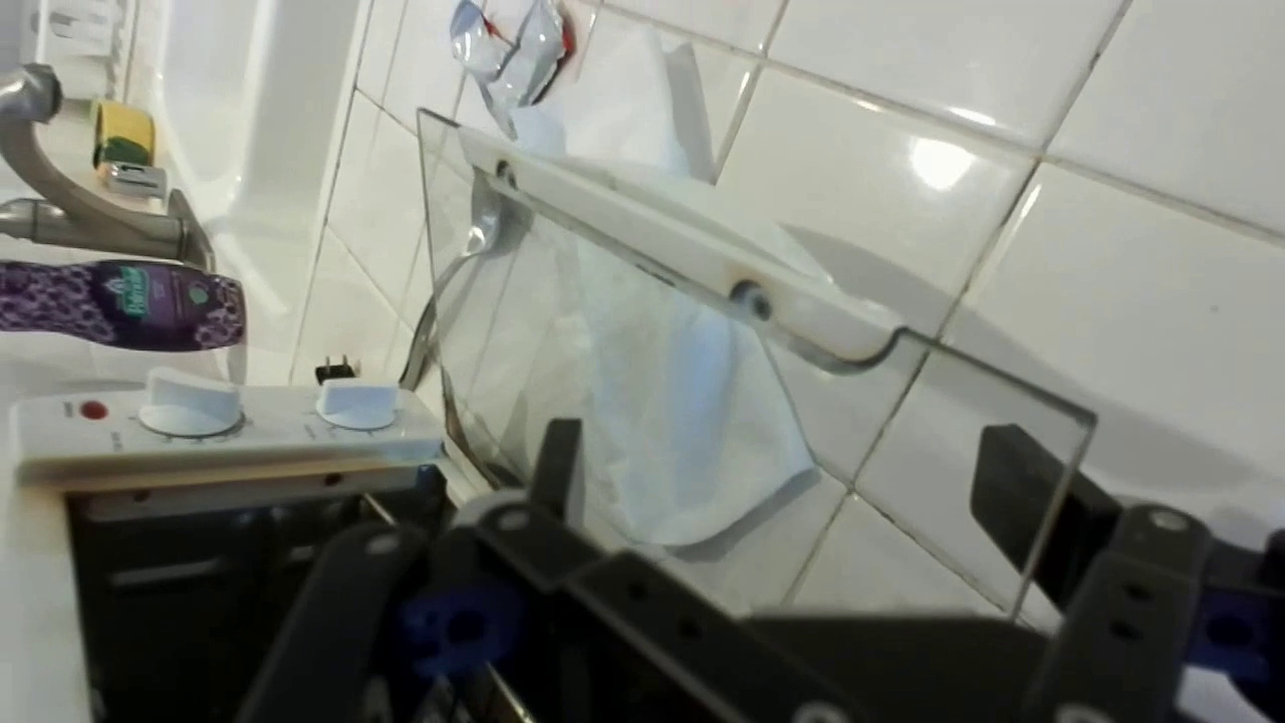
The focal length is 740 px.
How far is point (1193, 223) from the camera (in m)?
0.180
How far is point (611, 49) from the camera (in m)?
0.343
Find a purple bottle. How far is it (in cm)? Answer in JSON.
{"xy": [132, 304], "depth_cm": 70.3}
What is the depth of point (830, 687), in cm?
7.4
